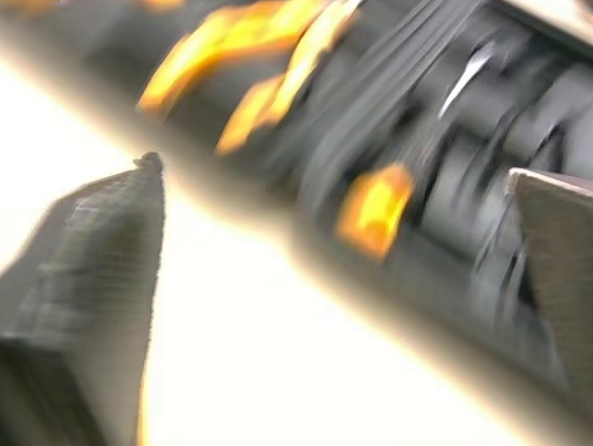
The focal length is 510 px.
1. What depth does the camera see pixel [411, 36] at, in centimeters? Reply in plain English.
The depth of pixel [411, 36] is 25.1cm.
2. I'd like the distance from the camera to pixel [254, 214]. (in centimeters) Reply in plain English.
Looking through the camera, pixel [254, 214] is about 19.8cm away.
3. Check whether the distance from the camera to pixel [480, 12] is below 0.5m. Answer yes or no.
yes
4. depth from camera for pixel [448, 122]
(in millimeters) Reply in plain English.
Pixel [448, 122] lies at roughly 225mm from the camera.
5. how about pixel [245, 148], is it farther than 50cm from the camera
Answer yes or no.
no
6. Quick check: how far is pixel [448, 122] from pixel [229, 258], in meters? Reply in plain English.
The distance of pixel [448, 122] from pixel [229, 258] is about 0.116m.
